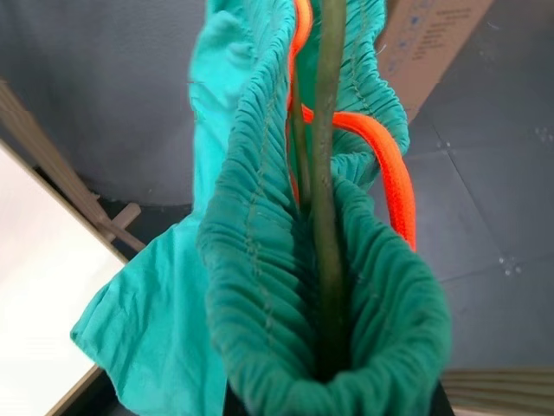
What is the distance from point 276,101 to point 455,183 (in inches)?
57.60

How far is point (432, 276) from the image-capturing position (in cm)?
7.0

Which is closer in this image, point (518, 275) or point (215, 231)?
point (215, 231)

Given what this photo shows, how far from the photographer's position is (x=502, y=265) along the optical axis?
122.2 centimetres

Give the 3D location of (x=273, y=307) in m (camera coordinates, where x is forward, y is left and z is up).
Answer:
(0.072, 0.000, -0.021)

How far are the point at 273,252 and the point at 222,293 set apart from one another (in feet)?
0.055

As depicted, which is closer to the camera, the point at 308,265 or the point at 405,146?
the point at 308,265

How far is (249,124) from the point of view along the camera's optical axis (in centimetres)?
8.9

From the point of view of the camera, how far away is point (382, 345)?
68 mm

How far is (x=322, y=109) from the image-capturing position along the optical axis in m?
0.094

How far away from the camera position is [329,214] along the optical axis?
82 mm

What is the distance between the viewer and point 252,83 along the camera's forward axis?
9.7cm

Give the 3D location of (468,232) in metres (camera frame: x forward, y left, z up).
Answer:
(1.267, -0.736, -0.092)

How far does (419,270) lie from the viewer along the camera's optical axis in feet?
0.229

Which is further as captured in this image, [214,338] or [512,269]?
[512,269]

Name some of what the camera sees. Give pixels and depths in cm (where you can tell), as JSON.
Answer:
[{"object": "orange-pink drawstring", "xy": [394, 178], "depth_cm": 8.7}, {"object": "thin olive-grey wire hanger", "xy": [328, 173]}]

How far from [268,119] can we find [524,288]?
4.763 ft
